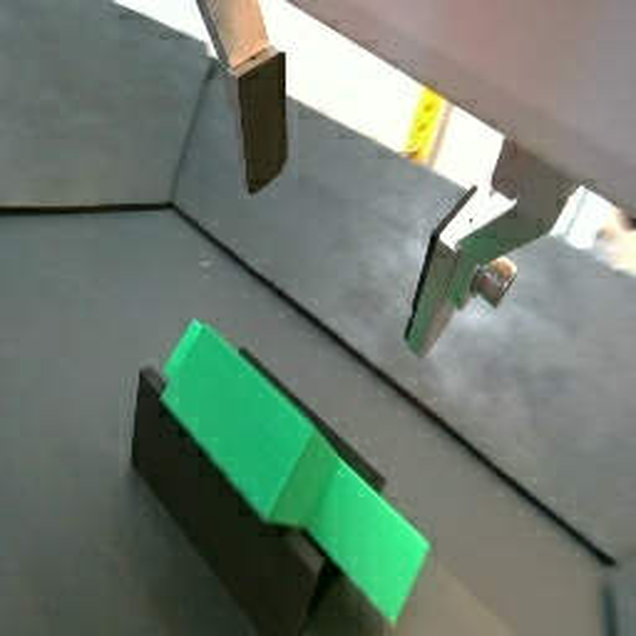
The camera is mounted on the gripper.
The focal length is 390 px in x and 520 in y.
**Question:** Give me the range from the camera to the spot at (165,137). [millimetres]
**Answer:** approx. 527 mm

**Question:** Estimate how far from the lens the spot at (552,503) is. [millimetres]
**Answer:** approx. 321 mm

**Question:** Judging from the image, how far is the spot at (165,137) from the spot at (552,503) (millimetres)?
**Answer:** approx. 541 mm

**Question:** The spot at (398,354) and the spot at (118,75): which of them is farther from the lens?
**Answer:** the spot at (118,75)

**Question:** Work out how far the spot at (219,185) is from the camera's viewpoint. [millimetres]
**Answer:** approx. 517 mm

